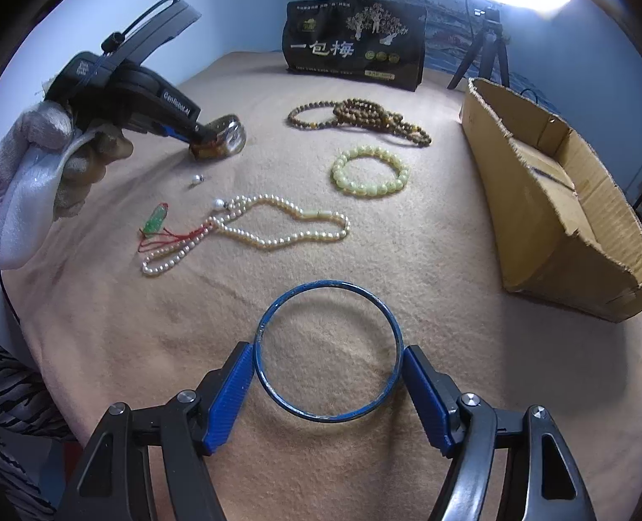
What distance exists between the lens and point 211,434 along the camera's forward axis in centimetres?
5.8

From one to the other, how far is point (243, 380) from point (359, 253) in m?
0.094

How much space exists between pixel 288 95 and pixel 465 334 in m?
0.343

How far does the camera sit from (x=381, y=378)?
0.364 feet

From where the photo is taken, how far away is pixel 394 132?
0.749 ft

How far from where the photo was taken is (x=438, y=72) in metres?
0.419

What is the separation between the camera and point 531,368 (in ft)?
0.336

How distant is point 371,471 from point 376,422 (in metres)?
0.025

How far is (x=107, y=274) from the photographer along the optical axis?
155 mm

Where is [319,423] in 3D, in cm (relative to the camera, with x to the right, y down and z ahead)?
(-0.1, 7.4, 10.1)

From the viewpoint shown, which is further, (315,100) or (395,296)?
(315,100)

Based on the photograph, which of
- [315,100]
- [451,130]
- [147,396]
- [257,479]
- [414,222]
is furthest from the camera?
[315,100]

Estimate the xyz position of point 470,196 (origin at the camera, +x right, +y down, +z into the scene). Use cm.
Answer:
(11.8, -5.3, 17.6)

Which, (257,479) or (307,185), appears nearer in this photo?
(257,479)

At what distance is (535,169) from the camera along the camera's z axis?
7.75 inches

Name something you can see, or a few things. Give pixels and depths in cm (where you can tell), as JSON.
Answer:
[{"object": "loose pearl-like bead", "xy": [197, 180], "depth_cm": 19.8}, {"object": "blue bangle", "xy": [263, 322]}, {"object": "pearl necklace", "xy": [282, 234]}]

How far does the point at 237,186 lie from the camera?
0.191 meters

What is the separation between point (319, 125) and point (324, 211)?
124mm
